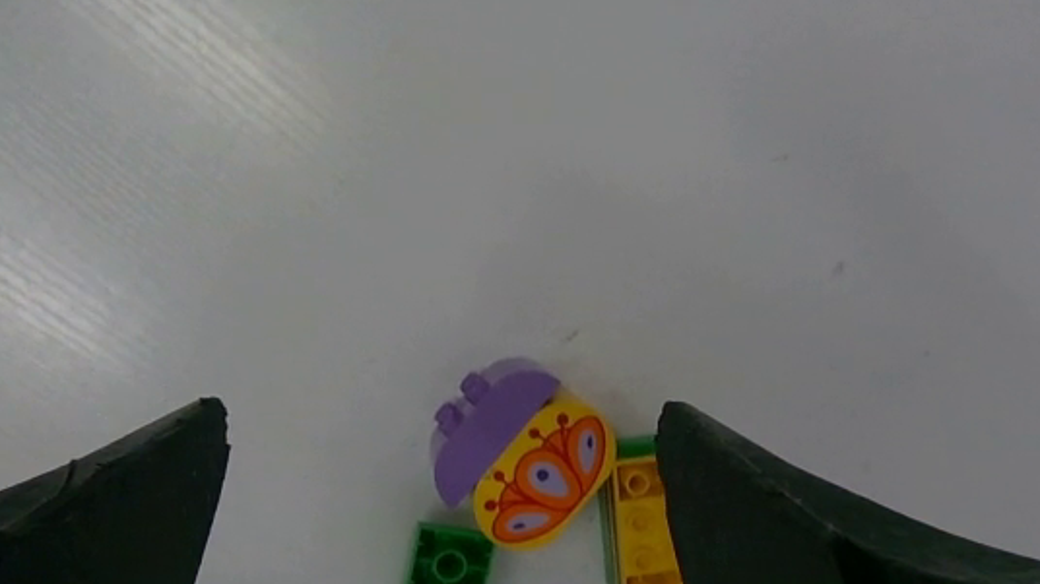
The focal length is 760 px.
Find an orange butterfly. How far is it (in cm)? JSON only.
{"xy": [555, 476], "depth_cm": 28.9}
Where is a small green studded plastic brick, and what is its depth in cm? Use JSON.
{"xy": [453, 557], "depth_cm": 30.4}
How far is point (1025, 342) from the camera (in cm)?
33.7
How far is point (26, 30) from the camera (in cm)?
28.2
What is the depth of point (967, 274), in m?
0.331
